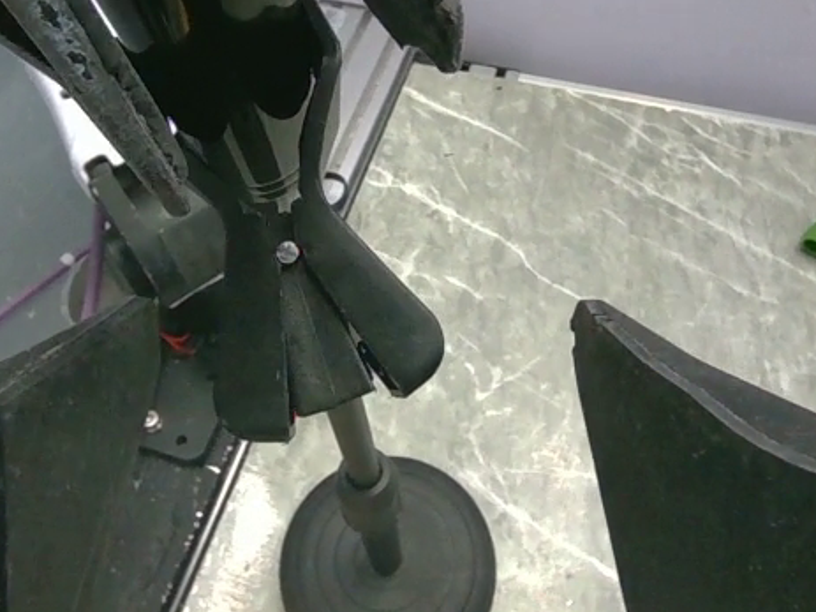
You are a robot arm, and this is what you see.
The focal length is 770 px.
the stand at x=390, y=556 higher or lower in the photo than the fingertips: Lower.
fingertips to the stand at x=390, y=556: 24.5 cm.
